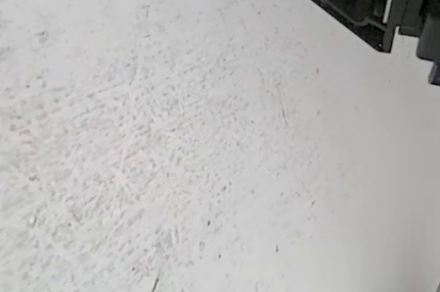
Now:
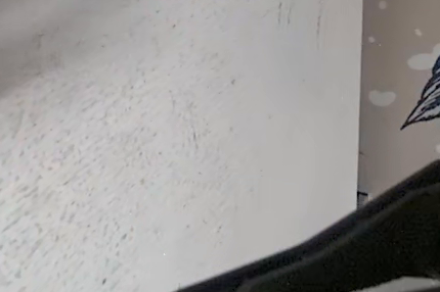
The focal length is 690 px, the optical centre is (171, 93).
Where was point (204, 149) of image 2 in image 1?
[293, 127]
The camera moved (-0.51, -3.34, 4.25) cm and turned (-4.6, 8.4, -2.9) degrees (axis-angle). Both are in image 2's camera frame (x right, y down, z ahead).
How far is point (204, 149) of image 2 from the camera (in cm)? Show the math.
Same point in image 1: (293, 127)
Lens distortion: small
With the camera's turn undone = (293, 127) rotated by (4.6, -8.4, 2.9) degrees = (190, 75)
Shift in y = 75 − 149 = -74 px
Pixels from centre = 75 − 93 = -18 px
Depth = (focal length × move down − pixels from centre × move ahead) ÷ shift = (690 × (-3.34) − (-18) × 4.25) ÷ (-74) = (-2304.6 − (-76.5)) ÷ (-74) = -2228.1 ÷ (-74) = 30.1 cm
